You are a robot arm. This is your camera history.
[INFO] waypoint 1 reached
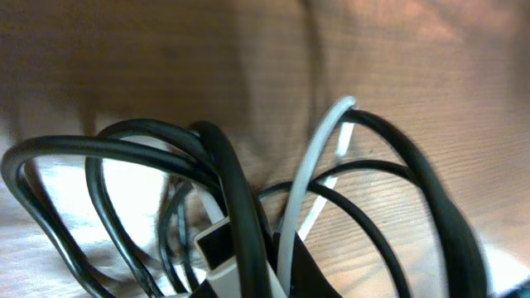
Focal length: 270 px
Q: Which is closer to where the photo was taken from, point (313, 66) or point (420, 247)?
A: point (313, 66)
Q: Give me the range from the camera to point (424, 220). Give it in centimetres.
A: 23.8
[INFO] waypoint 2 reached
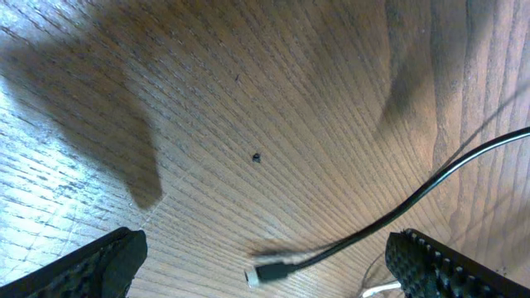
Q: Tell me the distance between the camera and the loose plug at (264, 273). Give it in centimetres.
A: 16.2
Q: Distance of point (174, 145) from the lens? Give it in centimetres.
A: 9.3
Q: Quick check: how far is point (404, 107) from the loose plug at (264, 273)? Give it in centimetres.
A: 12.1
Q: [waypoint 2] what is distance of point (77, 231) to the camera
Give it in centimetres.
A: 10.0
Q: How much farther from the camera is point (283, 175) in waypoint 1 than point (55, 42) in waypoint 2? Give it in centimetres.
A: 7.2
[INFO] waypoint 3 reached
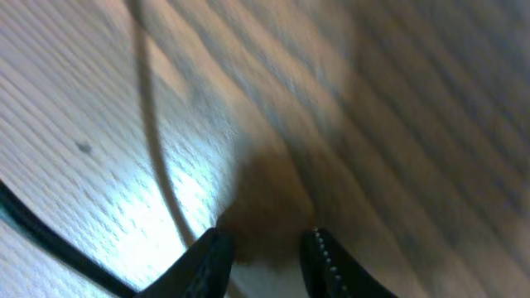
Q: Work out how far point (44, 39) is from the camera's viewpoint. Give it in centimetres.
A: 9.3
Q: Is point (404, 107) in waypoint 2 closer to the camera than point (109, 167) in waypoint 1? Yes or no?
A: no
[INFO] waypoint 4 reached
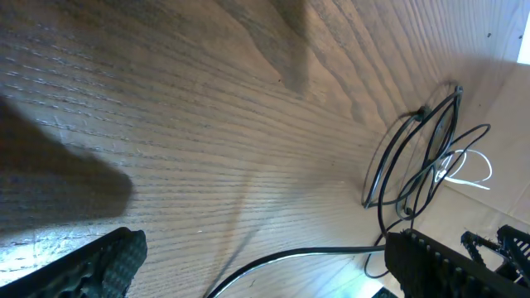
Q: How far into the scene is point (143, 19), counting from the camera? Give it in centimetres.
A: 7.9
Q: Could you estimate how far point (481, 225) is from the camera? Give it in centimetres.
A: 77.8
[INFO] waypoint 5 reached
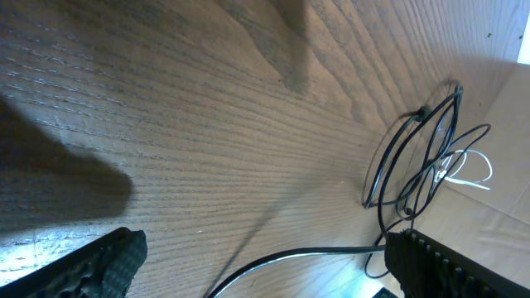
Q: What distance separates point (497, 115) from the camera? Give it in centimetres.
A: 77.1
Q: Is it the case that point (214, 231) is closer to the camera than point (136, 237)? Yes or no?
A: no
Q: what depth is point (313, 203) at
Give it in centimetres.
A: 21.9
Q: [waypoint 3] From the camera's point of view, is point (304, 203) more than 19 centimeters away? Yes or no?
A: no
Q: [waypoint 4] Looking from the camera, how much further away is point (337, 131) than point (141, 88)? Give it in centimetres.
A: 10.7
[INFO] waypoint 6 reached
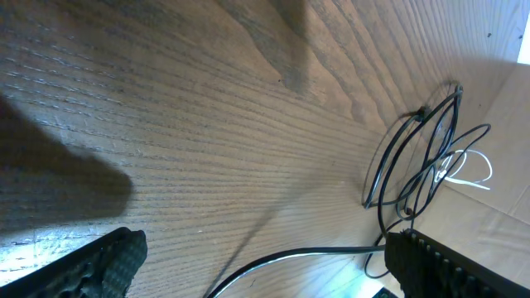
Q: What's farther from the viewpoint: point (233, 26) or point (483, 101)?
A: point (483, 101)
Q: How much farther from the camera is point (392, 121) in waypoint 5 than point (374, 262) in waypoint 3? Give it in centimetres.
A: 16.6
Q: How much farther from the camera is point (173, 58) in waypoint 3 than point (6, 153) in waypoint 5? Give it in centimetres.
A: 2.2
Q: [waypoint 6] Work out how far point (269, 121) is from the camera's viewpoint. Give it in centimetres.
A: 13.8
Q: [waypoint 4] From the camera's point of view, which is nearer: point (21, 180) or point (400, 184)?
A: point (21, 180)
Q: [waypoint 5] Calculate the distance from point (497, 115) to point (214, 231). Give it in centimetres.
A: 94.7
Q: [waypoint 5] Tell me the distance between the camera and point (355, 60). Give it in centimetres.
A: 17.0
